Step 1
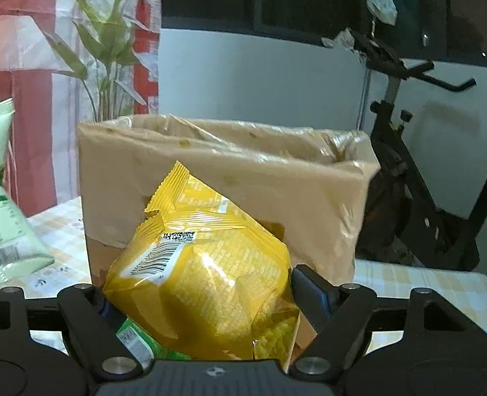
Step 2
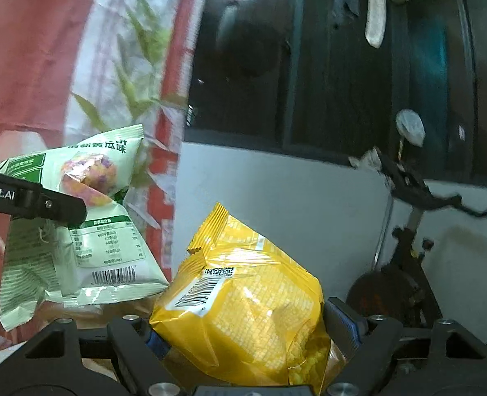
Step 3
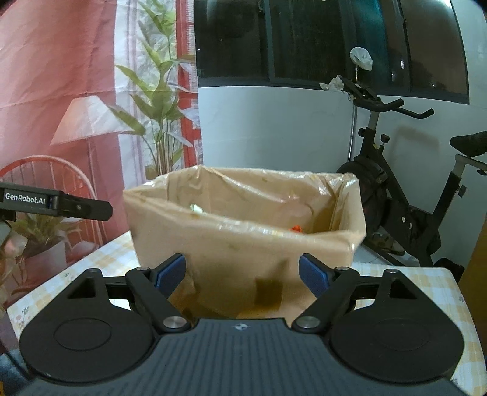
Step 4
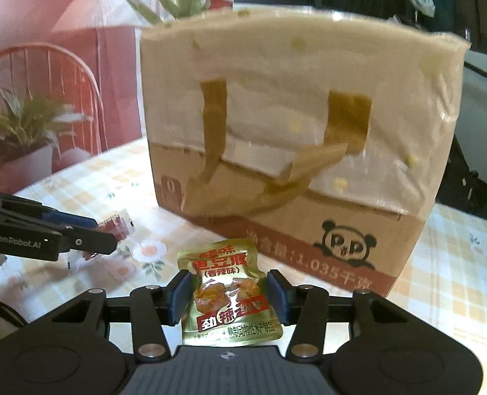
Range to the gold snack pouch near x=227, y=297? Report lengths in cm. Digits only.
12.4
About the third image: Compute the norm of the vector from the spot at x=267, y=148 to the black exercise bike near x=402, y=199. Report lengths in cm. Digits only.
83.3
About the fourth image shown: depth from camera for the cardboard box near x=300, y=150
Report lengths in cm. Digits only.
18.1
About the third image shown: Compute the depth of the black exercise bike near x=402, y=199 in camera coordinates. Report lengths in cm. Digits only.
94.0
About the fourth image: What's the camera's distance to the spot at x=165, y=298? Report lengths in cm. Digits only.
8.9
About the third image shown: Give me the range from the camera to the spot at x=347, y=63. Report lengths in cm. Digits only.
141.9
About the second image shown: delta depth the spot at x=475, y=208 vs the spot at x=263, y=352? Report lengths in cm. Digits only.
94.9
